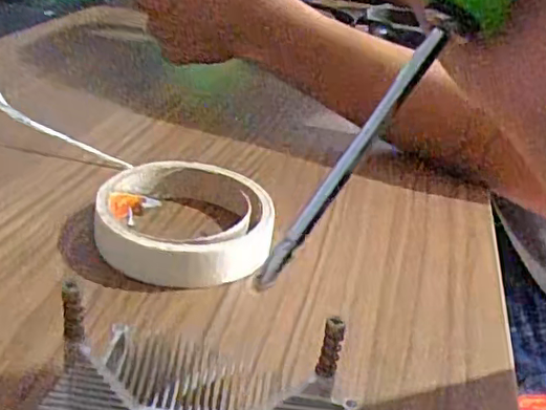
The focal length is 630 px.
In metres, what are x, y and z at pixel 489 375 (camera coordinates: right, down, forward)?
(0.090, 0.071, 0.262)

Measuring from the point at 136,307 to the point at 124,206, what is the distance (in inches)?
2.67

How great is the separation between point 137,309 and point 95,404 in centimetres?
11.2

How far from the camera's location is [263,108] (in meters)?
0.507

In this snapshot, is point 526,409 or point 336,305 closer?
point 336,305

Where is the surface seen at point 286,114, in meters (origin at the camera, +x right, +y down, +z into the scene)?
(0.011, -0.071, 0.497)

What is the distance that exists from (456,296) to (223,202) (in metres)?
0.134

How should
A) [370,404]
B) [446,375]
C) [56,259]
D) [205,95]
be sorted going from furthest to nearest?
1. [205,95]
2. [56,259]
3. [446,375]
4. [370,404]

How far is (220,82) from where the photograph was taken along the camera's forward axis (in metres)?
0.511

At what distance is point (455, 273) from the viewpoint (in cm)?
33.8

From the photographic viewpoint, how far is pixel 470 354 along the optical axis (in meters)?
0.277

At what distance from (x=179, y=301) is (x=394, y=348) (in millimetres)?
97

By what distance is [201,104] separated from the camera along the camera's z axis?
0.539 m

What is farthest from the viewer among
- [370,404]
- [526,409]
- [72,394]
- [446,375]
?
[526,409]

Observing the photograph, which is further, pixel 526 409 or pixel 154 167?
pixel 526 409

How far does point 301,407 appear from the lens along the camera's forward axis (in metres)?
0.175

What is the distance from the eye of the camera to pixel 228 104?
524 millimetres

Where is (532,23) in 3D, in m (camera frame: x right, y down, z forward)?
(0.070, -0.049, 0.169)

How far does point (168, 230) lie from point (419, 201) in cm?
16.3

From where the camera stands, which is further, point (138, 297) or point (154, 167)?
point (154, 167)

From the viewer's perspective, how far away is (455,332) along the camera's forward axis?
0.959ft

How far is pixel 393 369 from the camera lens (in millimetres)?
260

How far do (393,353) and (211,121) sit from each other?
1.074ft
